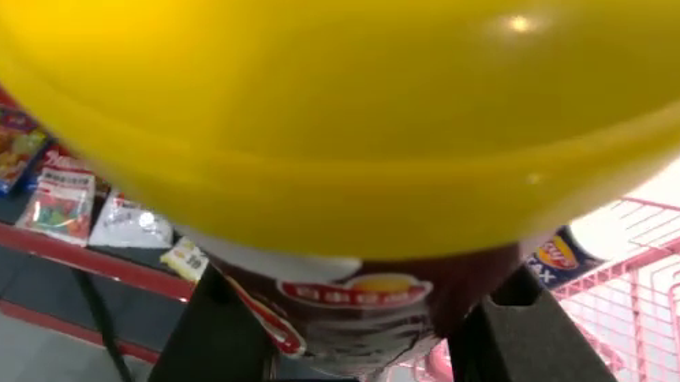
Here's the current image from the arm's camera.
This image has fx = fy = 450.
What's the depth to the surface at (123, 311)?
approximately 104.1 centimeters

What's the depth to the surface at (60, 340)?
approximately 106.1 centimeters

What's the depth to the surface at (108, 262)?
approximately 71.3 centimeters

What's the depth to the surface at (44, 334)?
approximately 106.0 centimeters

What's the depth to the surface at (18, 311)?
approximately 104.0 centimeters

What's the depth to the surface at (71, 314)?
approximately 102.9 centimeters

